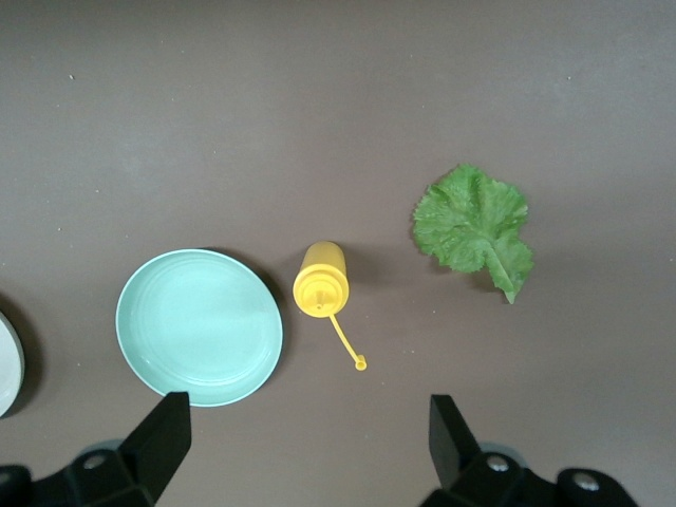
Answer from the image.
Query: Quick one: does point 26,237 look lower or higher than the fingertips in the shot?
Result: Point 26,237 is higher in the shot.
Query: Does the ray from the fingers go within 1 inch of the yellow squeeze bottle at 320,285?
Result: yes
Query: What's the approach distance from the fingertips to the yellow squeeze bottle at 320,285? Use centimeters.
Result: Roughly 17.5 centimeters.
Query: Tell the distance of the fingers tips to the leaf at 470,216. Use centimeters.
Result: That's about 35.1 centimeters.
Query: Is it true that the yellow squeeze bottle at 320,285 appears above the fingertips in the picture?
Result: Yes.
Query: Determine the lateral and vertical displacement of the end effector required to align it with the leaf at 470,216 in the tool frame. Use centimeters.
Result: Move 16.0 centimeters right and 6.9 centimeters up.
